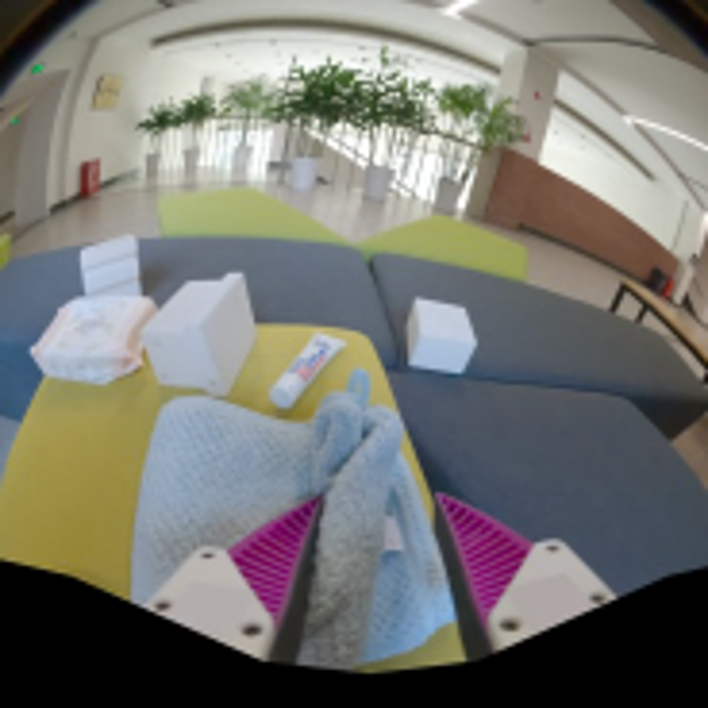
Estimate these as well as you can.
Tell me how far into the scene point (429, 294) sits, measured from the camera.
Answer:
The camera is 663 millimetres from point (429, 294).
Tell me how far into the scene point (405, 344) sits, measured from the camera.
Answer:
The camera is 503 millimetres from point (405, 344).
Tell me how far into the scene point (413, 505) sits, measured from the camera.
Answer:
The camera is 204 millimetres from point (413, 505).
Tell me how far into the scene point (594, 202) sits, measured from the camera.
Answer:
The camera is 3943 millimetres from point (594, 202).
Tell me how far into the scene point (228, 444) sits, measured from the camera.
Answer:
The camera is 198 millimetres from point (228, 444).
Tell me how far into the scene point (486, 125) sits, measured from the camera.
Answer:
The camera is 3174 millimetres from point (486, 125).
